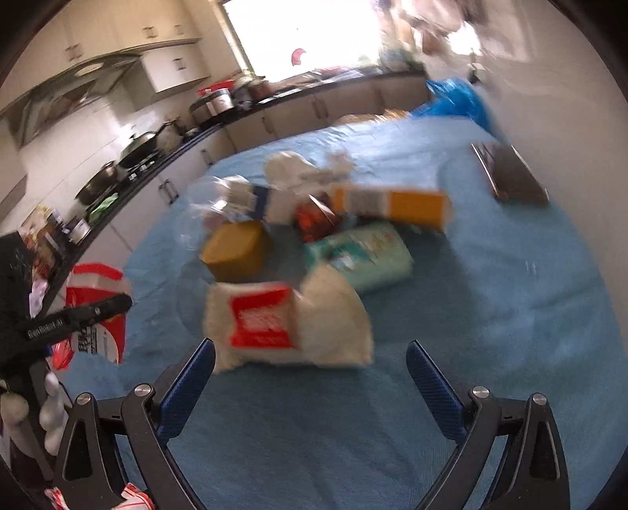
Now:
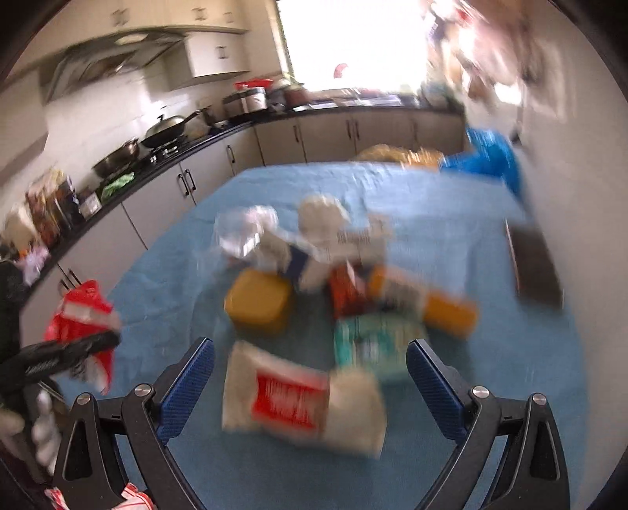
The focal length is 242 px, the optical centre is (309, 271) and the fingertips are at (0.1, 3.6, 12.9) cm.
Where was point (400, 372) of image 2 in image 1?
[378, 277]
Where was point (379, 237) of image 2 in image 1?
[341, 170]
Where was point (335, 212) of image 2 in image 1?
[296, 160]
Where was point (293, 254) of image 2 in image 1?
[257, 194]
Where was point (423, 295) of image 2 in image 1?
[385, 192]
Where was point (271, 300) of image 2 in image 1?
[243, 241]
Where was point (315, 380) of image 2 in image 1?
[282, 285]
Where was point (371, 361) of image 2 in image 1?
[345, 269]
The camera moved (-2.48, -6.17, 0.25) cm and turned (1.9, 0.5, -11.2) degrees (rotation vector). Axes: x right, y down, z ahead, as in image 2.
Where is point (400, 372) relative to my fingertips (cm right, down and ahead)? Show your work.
Same point in image 1: (378, 277)
Lens distortion: too large to triangulate
Depth ≈ 16.7 cm
Right of the camera ≈ 7.1 cm
Down from the camera ≈ 7.9 cm
From the fingertips = (right, down, depth) - fingertips = (7.1, 7.9, 16.7) - (0.1, 3.6, 12.9) = (7.0, 4.3, 3.8) cm
Between the fingers? no
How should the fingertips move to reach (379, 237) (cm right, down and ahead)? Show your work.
Same point in image 1: (341, 170)
Lens distortion: too large to triangulate
Depth ≈ 26.6 cm
Right of the camera ≈ 8.0 cm
Down from the camera ≈ -3.8 cm
From the fingertips = (right, down, depth) - fingertips = (8.0, -3.8, 26.6) - (0.1, 3.6, 12.9) = (7.9, -7.4, 13.7) cm
Between the fingers? no
